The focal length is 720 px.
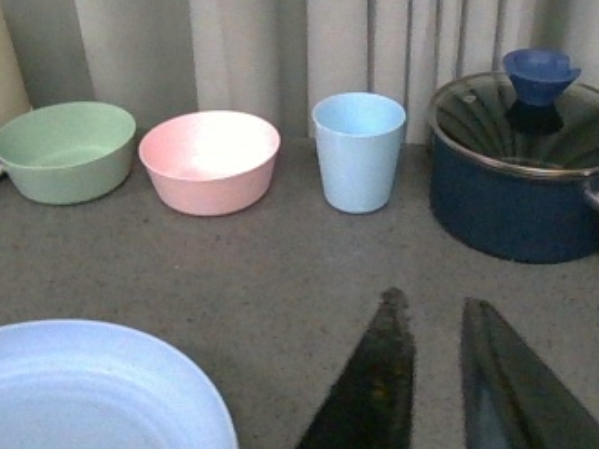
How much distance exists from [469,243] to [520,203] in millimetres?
64

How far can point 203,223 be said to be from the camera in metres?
0.599

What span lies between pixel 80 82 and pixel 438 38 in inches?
14.96

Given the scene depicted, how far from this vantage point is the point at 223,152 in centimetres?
66.6

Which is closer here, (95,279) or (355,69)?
(95,279)

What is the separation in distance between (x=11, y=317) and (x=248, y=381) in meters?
0.179

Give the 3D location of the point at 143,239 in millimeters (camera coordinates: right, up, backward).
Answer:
(-122, -11, -584)

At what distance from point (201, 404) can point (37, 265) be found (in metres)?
0.223

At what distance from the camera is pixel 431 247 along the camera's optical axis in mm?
563

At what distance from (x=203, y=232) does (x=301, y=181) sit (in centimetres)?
10.6

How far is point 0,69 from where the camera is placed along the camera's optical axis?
67.8 centimetres

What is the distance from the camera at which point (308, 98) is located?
0.713 m

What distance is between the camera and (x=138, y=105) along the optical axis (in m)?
0.747

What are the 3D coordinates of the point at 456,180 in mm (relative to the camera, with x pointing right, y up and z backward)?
(120, 34, -540)

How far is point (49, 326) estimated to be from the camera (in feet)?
1.461

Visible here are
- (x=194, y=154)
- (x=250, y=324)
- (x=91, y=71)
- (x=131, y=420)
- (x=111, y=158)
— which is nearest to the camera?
(x=131, y=420)

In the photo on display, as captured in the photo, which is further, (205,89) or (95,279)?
(205,89)

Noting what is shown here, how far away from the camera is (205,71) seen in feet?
2.271

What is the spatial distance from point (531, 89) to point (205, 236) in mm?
278

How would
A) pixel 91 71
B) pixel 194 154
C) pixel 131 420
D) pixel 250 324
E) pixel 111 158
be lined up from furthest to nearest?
pixel 91 71 → pixel 194 154 → pixel 111 158 → pixel 250 324 → pixel 131 420

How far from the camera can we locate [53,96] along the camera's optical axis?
784mm

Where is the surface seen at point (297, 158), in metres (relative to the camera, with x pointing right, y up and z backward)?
(-0.001, 0.062, -0.675)

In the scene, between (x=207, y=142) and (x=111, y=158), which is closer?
(x=111, y=158)
